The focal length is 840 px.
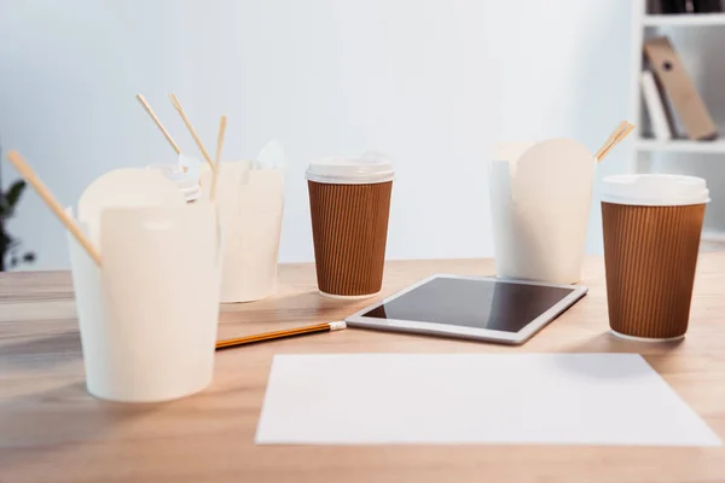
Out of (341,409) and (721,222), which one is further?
(721,222)

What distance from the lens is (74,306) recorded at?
1052 mm

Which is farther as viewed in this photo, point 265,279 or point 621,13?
point 621,13

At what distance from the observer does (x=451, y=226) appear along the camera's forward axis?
130 inches

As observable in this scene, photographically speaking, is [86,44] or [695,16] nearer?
[695,16]

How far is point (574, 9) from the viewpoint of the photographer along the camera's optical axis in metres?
3.18

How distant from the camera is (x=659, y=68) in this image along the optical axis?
272 centimetres

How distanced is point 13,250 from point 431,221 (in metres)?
1.60

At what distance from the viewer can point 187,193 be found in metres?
0.94

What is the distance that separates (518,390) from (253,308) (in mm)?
406

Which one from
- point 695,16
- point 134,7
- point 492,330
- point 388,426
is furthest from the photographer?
point 134,7

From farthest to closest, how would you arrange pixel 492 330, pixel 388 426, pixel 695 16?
pixel 695 16 → pixel 492 330 → pixel 388 426

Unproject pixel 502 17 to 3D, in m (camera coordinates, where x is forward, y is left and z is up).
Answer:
(3.16, -0.52, 0.84)

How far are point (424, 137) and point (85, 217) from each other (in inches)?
98.3

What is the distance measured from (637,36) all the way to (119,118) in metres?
1.87

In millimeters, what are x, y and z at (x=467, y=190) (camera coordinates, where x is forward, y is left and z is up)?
(3277, -407, 200)

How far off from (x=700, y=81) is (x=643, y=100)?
0.28m

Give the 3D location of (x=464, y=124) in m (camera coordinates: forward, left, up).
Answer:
(3.22, -0.39, 0.45)

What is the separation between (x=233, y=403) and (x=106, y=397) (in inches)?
4.5

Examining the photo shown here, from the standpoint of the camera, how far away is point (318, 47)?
314 cm

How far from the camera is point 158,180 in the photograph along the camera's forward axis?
82 centimetres

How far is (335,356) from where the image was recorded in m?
0.84

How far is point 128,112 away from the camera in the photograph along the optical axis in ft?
10.4
